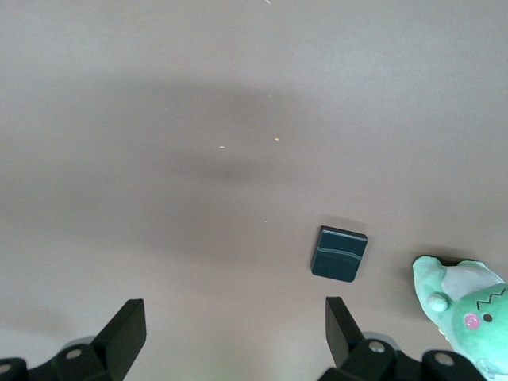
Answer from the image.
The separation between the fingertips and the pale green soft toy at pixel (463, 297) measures 34 centimetres.
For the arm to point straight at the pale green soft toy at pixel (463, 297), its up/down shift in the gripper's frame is 9 centimetres down.
